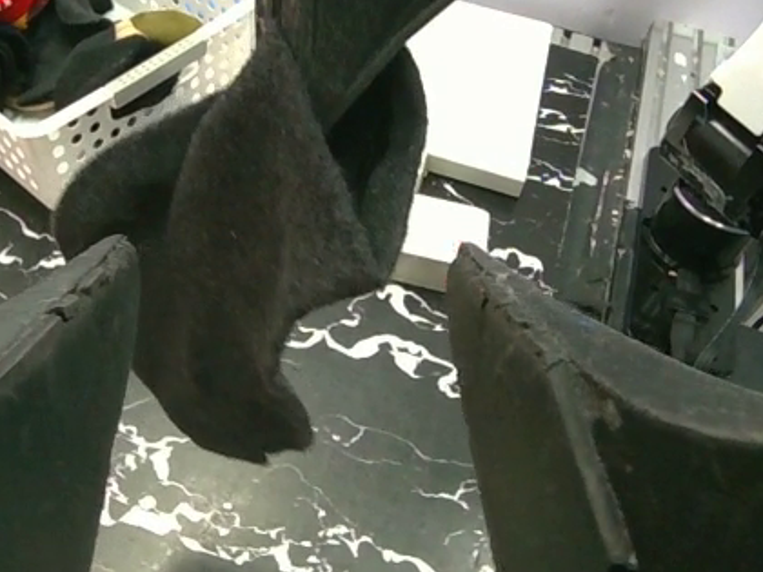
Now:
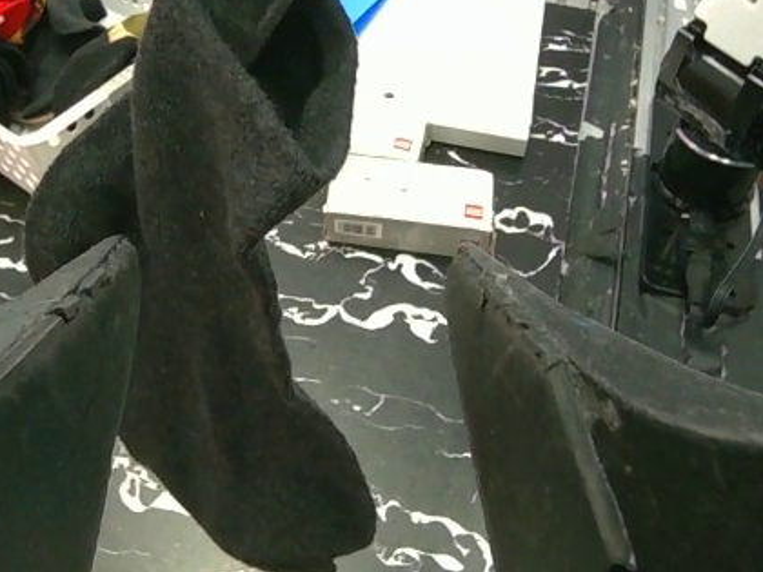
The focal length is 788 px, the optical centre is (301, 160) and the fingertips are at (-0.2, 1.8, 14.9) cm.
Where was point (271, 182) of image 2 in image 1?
[335, 270]
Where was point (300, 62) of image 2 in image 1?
[371, 128]
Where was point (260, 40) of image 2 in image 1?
[346, 104]
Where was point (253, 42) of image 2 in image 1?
[339, 105]
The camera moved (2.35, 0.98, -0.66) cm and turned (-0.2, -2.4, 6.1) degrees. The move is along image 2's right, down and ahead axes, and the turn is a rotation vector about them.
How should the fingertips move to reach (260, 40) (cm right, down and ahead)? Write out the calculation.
Match in image 1: (346, 104)
Lens distortion: small
With the camera's turn undone = (346, 104) rotated by (0.2, 2.4, -6.1) degrees = (373, 95)
Disparity in x = 373 - 260 = 113 px
Pixels from centre = 373 - 301 = 72 px
Depth = (focal length · move right - pixels from centre · move ahead) / disparity = (788 · 2.35 - 72 · (-0.66)) / 113 = (1851.8 - (-47.52)) / 113 = 1899.32 / 113 = 16.8 cm
Right of the camera = (x - centre x) · depth / focal length = (260 - 301) · 16.8 / 788 = -0.9 cm
Down from the camera = (y - centre y) · depth / focal length = (40 - 160) · 16.8 / 788 = -2.6 cm
From the fingertips = (right, down, depth) - fingertips = (-0.9, -2.6, 16.8) - (-0.2, 1.8, 14.9) = (-0.7, -4.4, 1.9) cm
If I closed now, would that point be between the fingertips? no
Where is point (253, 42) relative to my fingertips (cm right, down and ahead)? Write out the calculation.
Match in image 1: (339, 105)
Lens distortion: small
With the camera's turn undone = (339, 105) rotated by (0.2, 2.4, -6.1) degrees = (366, 97)
Disparity in x = 366 - 253 = 113 px
Pixels from centre = 366 - 301 = 65 px
Depth = (focal length · move right - pixels from centre · move ahead) / disparity = (788 · 2.35 - 65 · (-0.66)) / 113 = (1851.8 - (-42.9)) / 113 = 1894.7 / 113 = 16.8 cm
Right of the camera = (x - centre x) · depth / focal length = (253 - 301) · 16.8 / 788 = -1.0 cm
Down from the camera = (y - centre y) · depth / focal length = (42 - 160) · 16.8 / 788 = -2.5 cm
From the fingertips = (right, down, depth) - fingertips = (-1.0, -2.5, 16.8) - (-0.2, 1.8, 14.9) = (-0.8, -4.3, 1.9) cm
If I closed now, would that point be between the fingertips? no
